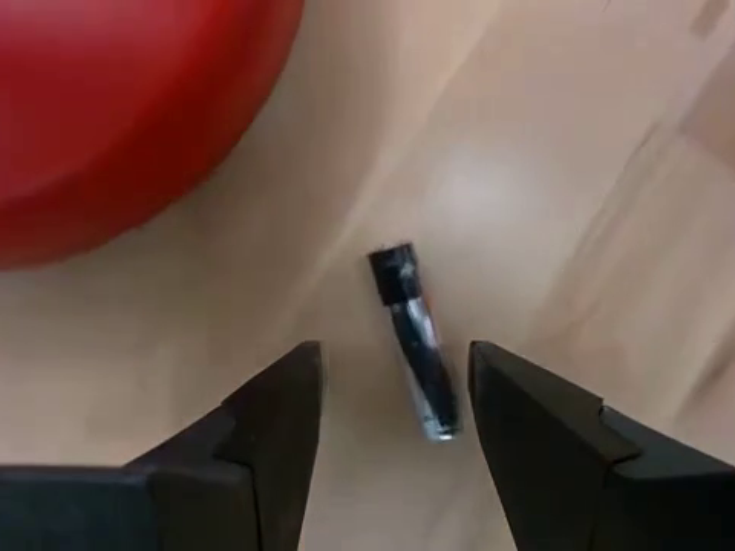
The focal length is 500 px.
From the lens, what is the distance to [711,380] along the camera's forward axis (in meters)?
0.122

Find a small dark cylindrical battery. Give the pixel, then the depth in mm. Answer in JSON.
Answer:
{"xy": [417, 345], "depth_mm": 107}

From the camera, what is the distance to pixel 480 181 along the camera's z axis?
0.114 m

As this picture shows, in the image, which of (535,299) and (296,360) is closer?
(296,360)

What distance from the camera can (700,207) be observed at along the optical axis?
0.121 metres

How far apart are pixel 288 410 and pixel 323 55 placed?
3.04 inches

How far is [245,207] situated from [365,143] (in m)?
0.030

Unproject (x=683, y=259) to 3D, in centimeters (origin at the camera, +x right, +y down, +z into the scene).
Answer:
(7.6, -0.4, 12.0)

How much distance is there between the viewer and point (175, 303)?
106mm

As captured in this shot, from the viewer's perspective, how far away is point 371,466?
112 mm

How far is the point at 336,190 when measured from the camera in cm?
11.0

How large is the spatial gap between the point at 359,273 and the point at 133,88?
2.22 inches

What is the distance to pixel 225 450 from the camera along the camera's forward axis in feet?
0.195

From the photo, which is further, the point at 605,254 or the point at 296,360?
the point at 605,254

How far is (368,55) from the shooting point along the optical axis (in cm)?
11.0

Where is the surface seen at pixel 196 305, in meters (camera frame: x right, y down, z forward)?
(-0.037, 0.006, 0.107)

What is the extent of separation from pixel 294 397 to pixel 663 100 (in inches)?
4.33
